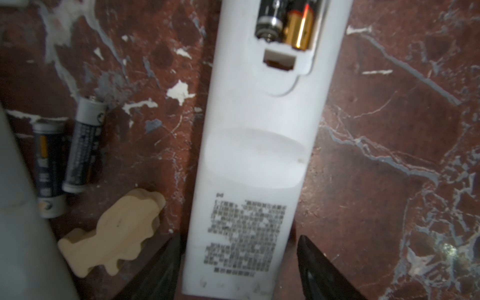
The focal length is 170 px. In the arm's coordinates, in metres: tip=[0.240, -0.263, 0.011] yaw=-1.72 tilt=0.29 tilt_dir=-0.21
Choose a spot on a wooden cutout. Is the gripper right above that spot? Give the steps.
Wooden cutout: at (129, 222)
Where the gripper would land: (237, 246)
Gap right in the picture ≈ -0.054 m
Gap up in the picture ≈ 0.018 m
Picture right, in the arm's axes = (cos(yaw), sin(yaw)) = (cos(-1.72), sin(-1.72)) = (-0.149, -0.989)
Picture up, in the arm's axes = (-sin(yaw), cos(yaw)) = (0.989, -0.149)
Move = gap right * picture right + gap up * picture up = -0.054 * (-0.149, -0.989) + 0.018 * (0.989, -0.149) = (0.026, 0.051) m
Target = tip + move = (0.240, -0.263) + (0.026, 0.051) = (0.266, -0.212) m
Distance to move = sqrt(0.026^2 + 0.051^2) = 0.057 m
Lined up (within 0.02 m)? 0.057 >= 0.02, so no
